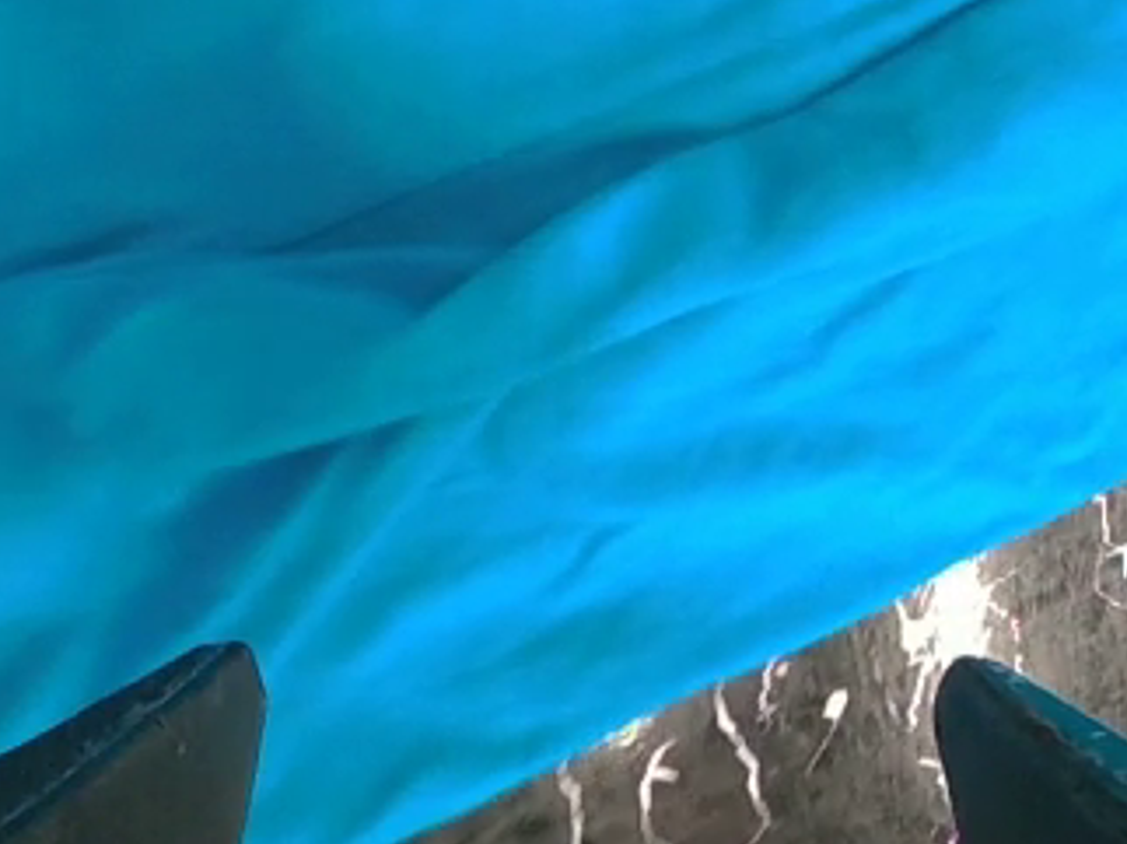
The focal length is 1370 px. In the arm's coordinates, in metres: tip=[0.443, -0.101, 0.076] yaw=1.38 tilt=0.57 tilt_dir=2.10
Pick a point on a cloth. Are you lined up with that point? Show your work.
Cloth: pixel (463, 180)
Where the gripper would land: (421, 461)
Offset right in the image ≈ 0.008 m
Offset up in the image ≈ 0.040 m
Image right, in the arm's axes = (cos(yaw), sin(yaw)) = (cos(1.38), sin(1.38)) = (0.190, 0.982)
Image up, in the arm's axes = (-sin(yaw), cos(yaw)) = (-0.982, 0.190)
Move = offset right × image right + offset up × image up = 0.008 × (0.190, 0.982) + 0.040 × (-0.982, 0.190) = (-0.038, 0.015) m
Goal = tip + move = (0.443, -0.101) + (-0.038, 0.015) = (0.405, -0.086) m
Length of the move = √((-0.038)² + 0.015²) = 0.041 m
Lined up (within 0.02 m)? 0.041 ≥ 0.02, so no
